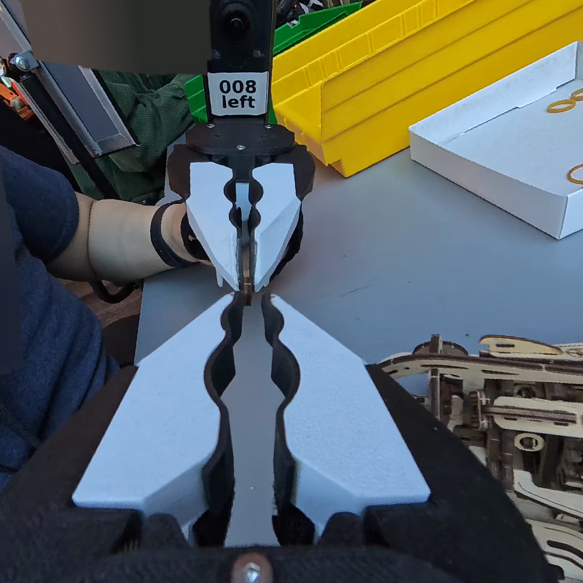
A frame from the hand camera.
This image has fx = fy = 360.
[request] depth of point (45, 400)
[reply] 234 millimeters
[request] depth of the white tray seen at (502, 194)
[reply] 292 millimeters
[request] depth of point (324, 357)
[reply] 97 millimeters
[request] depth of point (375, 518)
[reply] 59 millimeters
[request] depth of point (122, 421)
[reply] 73 millimeters
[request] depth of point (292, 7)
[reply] 833 millimeters
